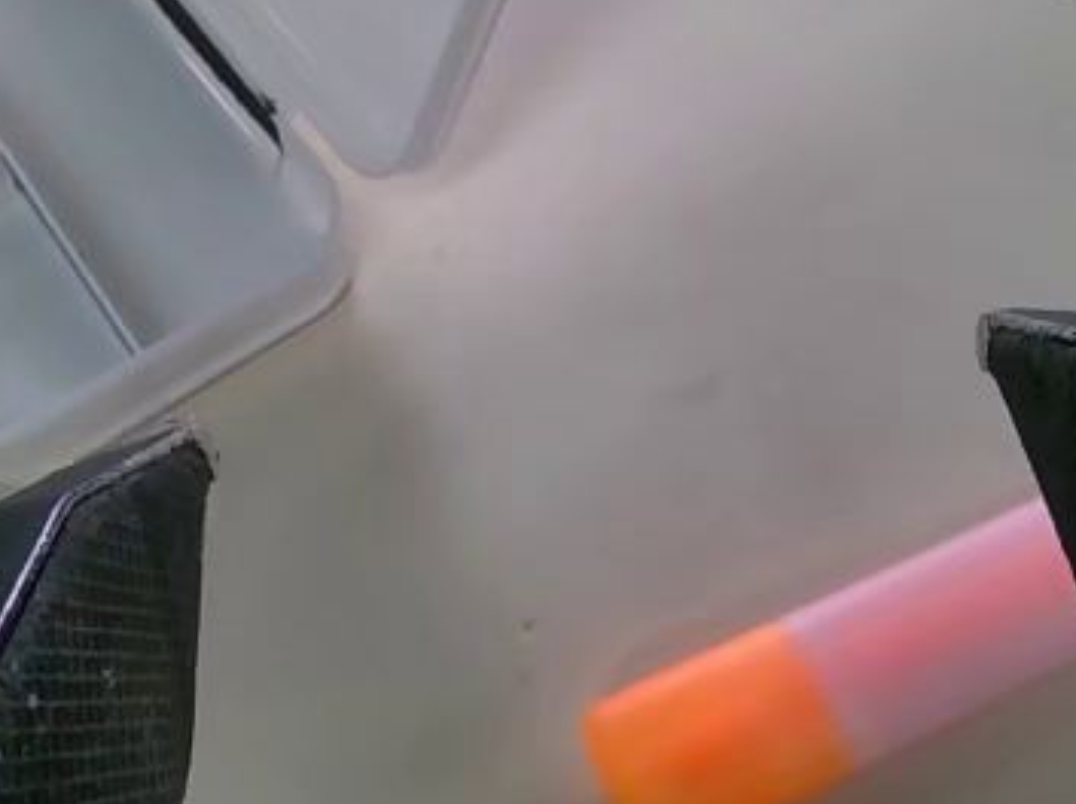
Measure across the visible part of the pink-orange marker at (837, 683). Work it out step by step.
Physical size ≈ 2.5 cm
Opposite edges: (804, 610), (873, 759)
Apparent size = √((873 − 804)² + (759 − 610)²) = 164 px
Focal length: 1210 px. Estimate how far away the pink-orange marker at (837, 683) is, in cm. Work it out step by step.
Distance from the camera = focal length × physical size ÷ apparent size = 1210 × 2.5 ÷ 164 = 18.4 cm
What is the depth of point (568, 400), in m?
0.226
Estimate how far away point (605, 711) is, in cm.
18.9
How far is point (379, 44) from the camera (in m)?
0.212
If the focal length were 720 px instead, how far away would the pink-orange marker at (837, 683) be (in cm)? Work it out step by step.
Distance from the camera = focal length × physical size ÷ apparent size = 720 × 2.5 ÷ 164 = 11.0 cm
